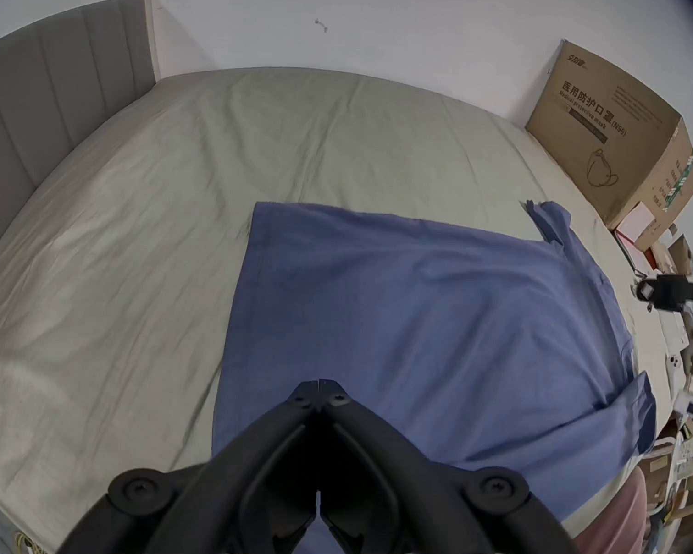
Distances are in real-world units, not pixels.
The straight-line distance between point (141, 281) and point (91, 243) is 10.9 cm.
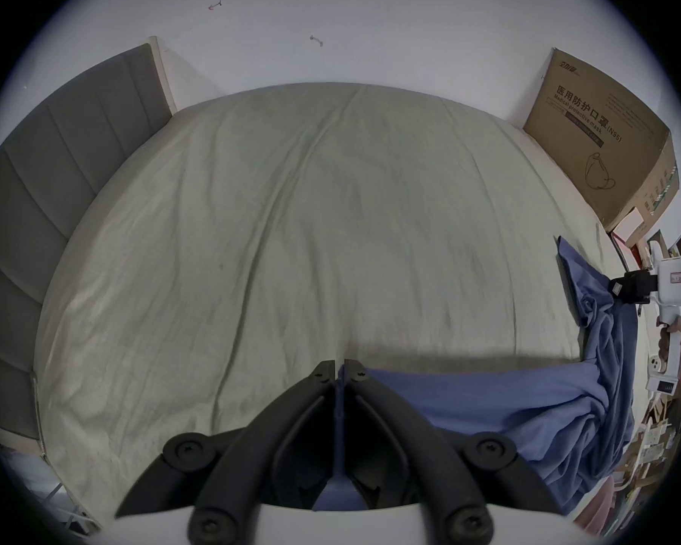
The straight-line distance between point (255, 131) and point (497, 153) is 50.2 cm.
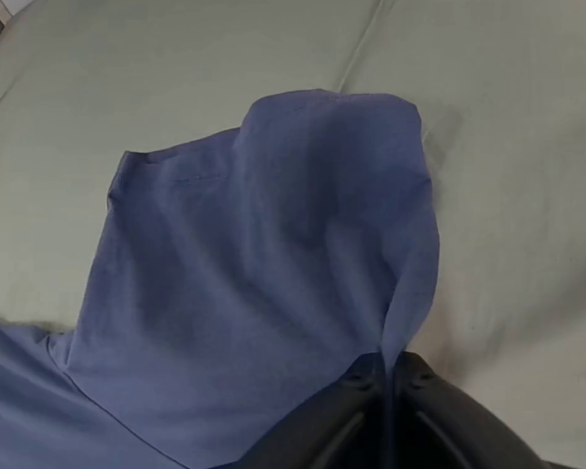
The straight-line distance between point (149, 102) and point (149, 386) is 17.3 cm.
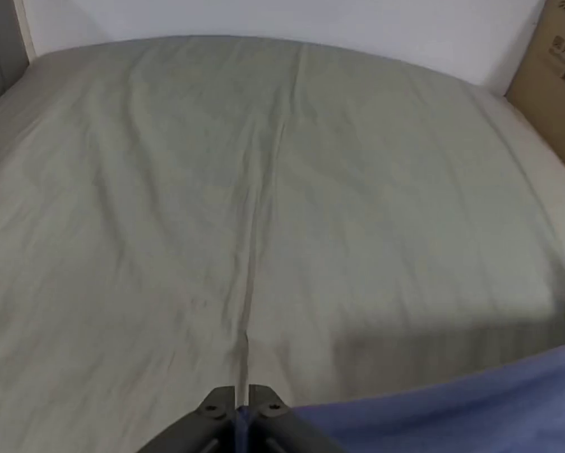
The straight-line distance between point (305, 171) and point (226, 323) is 21.3 cm.
